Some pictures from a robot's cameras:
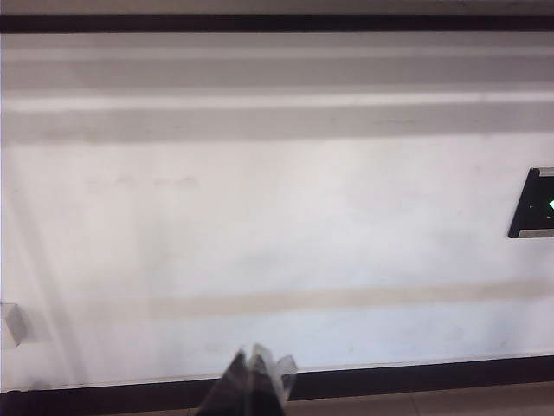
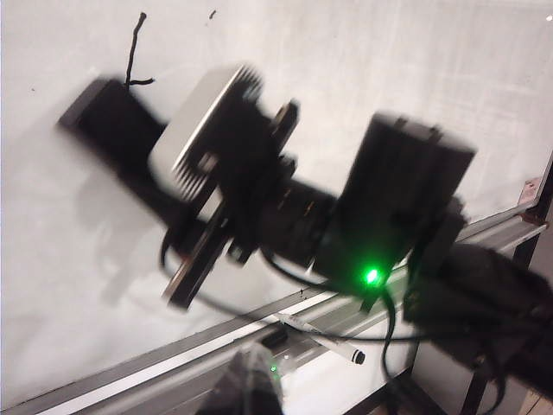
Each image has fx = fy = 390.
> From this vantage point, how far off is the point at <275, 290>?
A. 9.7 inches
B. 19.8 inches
B
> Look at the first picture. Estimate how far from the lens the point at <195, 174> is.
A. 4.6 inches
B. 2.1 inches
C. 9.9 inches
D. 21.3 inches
D
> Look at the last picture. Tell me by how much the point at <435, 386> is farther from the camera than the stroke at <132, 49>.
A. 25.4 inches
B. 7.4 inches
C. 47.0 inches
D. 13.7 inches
C
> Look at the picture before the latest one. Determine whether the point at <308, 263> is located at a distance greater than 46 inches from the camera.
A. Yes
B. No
B
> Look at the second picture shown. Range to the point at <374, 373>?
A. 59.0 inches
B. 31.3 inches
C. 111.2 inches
A
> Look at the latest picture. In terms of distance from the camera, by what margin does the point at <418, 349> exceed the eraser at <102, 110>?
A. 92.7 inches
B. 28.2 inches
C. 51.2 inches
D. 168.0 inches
C
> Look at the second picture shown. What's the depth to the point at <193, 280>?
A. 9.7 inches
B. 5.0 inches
A
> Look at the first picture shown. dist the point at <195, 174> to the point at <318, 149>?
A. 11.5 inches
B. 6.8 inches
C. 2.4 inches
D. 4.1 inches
B
